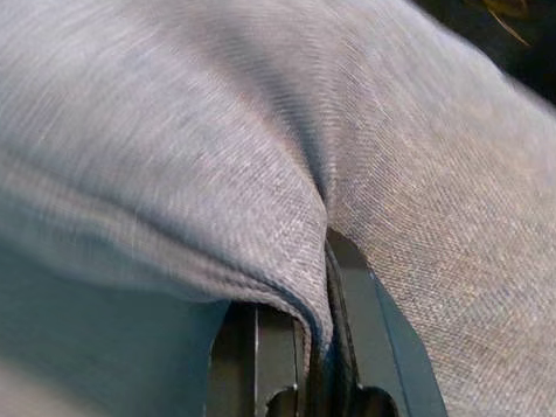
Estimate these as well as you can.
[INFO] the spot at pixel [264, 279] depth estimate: 7.4 centimeters.
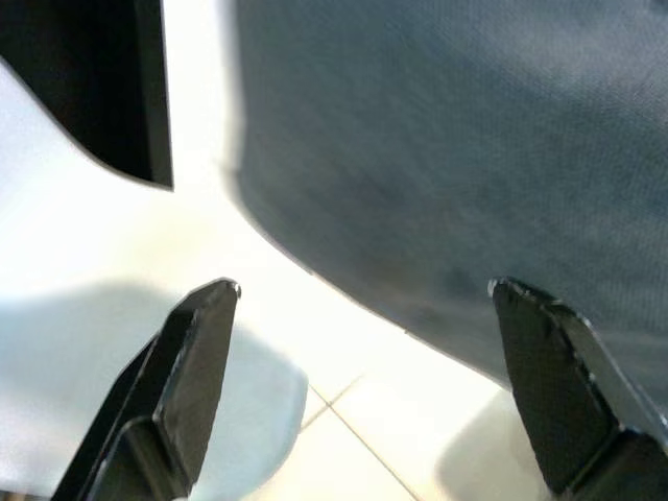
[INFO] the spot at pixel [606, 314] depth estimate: 13.2 centimeters.
